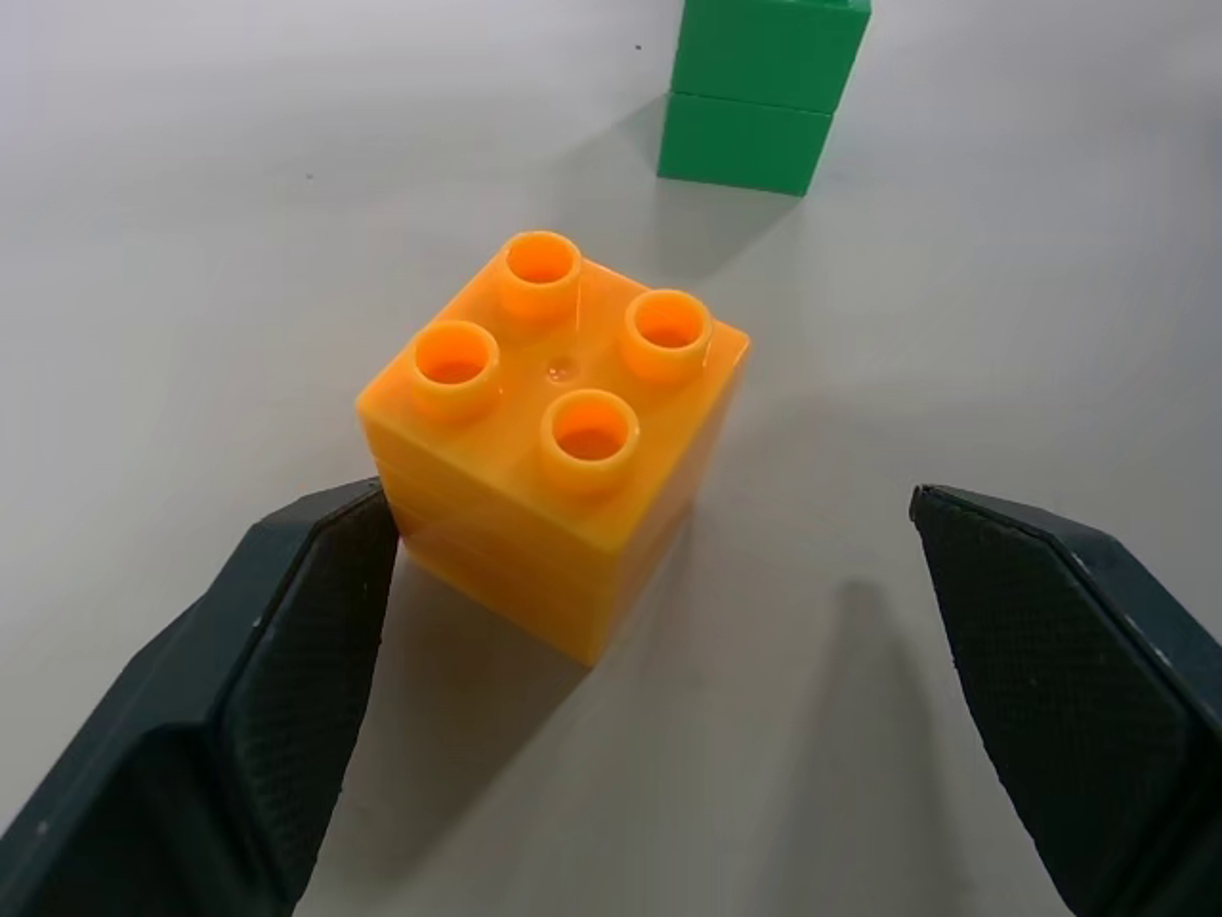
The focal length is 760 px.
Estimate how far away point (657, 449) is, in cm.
7.9
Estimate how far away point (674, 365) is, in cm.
8.1
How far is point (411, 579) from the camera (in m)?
0.104
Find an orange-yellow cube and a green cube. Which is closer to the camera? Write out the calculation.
Orange-yellow cube: at (541, 428), depth: about 7.3 cm
Green cube: at (718, 142), depth: about 14.5 cm
Compare the depths: 7.3 < 14.5
Closer: orange-yellow cube
